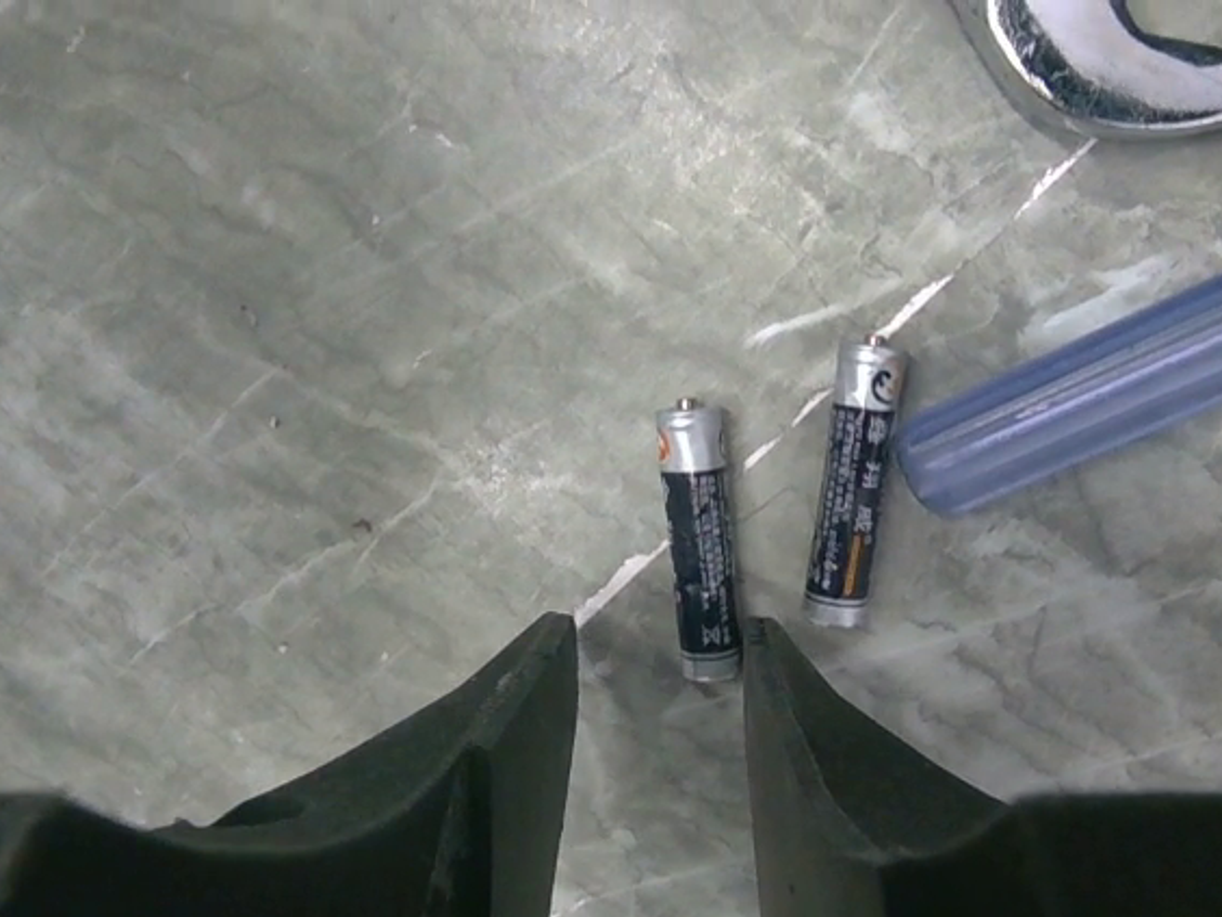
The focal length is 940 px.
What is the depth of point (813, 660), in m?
0.15
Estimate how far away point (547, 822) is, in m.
0.12
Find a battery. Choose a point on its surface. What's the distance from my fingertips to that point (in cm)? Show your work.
Where the fingertips would meet: at (654, 634), depth ≈ 14.9 cm
Battery: at (696, 497), depth ≈ 14.3 cm
Ahead = object depth - fingertip depth = 14.3 - 14.9 = -0.6 cm
Right of the fingertips ≈ 0.7 cm
Down from the fingertips ≈ -2.1 cm
Distance = sqrt(ahead^2 + right^2 + down^2) = sqrt((-0.6)^2 + 0.7^2 + (-2.1)^2) = 2.3 cm
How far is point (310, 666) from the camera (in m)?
0.17
